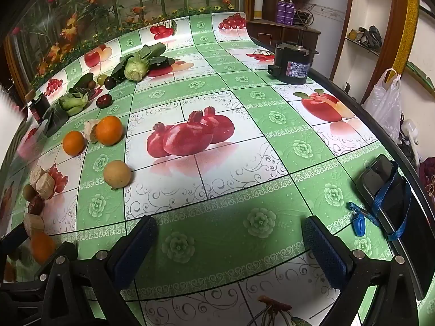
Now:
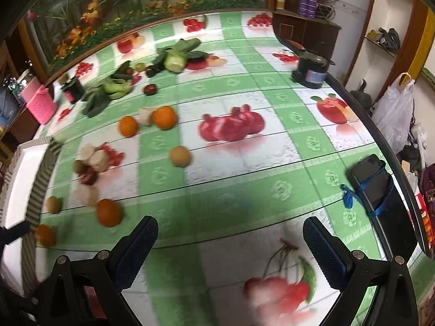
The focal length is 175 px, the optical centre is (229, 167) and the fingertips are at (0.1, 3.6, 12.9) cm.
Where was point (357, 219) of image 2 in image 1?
[372, 247]
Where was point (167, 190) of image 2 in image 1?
[104, 226]
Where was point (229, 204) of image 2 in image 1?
[181, 248]
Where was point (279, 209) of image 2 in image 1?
[258, 252]
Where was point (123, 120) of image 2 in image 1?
[67, 136]
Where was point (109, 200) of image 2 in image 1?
[46, 234]
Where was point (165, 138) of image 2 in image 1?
[109, 156]
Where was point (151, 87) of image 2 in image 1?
[104, 98]
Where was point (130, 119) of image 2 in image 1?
[75, 135]
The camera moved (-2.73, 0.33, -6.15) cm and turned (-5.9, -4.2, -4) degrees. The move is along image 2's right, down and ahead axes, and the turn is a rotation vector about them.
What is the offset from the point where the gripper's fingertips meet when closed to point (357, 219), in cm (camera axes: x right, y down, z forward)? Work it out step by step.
Same point in image 1: (372, 247)
Lens distortion: too large to triangulate
Depth ≈ 15.3 cm
Right of the camera ≈ 14.5 cm
Down from the camera ≈ 5.9 cm
Offset = (right, down, depth) - fingertips = (14.5, 5.9, 15.3) - (0.1, 3.6, 12.9) = (14.4, 2.3, 2.4) cm
Would the fingertips close on that exact spot? no
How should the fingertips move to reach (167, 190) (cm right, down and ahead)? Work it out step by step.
Same point in image 1: (104, 226)
Lens distortion: too large to triangulate
Depth ≈ 18.0 cm
Right of the camera ≈ -6.7 cm
Down from the camera ≈ 2.5 cm
Offset = (right, down, depth) - fingertips = (-6.7, 2.5, 18.0) - (0.1, 3.6, 12.9) = (-6.8, -1.1, 5.1) cm
Would the fingertips close on that exact spot? no
